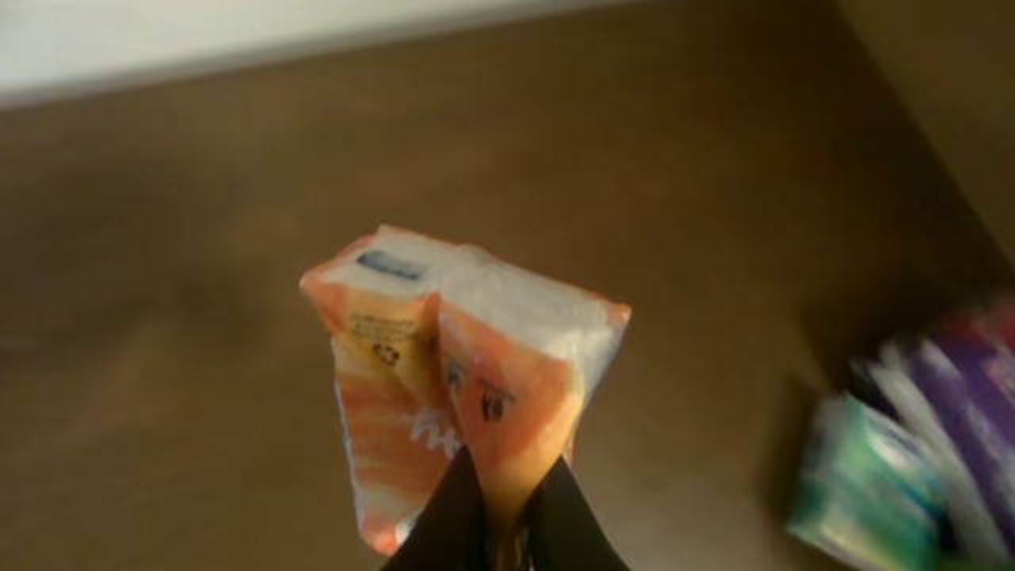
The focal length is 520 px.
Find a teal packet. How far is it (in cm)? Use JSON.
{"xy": [865, 467], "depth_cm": 26.9}
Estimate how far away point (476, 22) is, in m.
0.313
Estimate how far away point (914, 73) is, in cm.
41.2
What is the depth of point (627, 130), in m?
0.318
